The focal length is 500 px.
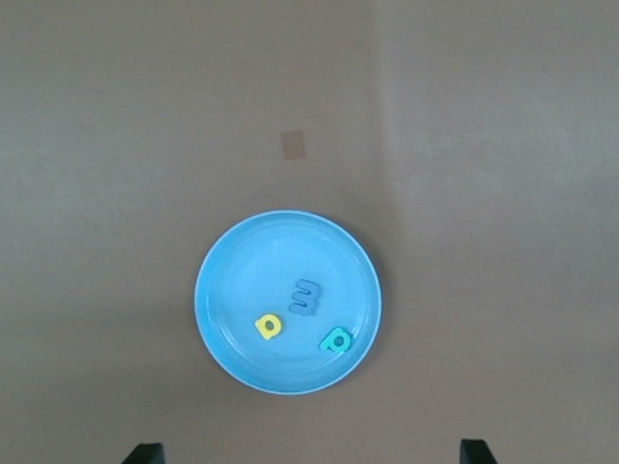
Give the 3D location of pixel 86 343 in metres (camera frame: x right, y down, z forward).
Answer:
(-0.251, 0.127, 0.574)

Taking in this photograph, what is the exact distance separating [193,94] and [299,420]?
1.237ft

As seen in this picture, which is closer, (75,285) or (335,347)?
(335,347)

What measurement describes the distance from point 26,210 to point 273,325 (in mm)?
302

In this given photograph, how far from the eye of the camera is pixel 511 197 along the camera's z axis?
20.63 inches

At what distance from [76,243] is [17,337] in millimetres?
130

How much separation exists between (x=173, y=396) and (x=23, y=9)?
448 mm

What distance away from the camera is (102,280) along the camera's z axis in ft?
1.87

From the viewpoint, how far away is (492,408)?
20.96 inches

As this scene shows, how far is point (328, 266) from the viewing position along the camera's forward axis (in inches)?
21.19

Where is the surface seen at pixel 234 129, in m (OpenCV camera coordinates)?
(-0.079, -0.110, 0.550)

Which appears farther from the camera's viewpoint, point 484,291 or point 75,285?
point 75,285

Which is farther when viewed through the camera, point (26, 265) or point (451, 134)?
point (26, 265)

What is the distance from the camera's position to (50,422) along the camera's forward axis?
0.58 metres

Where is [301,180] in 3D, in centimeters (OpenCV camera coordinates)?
(-0.8, -5.5, 54.4)

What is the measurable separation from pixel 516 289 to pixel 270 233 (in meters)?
0.27

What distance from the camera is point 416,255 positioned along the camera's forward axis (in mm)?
535

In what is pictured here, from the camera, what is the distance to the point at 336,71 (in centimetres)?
53.7

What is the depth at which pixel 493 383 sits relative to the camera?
1.744 feet

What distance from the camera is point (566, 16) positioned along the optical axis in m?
0.51

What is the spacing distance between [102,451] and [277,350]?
24.0 cm
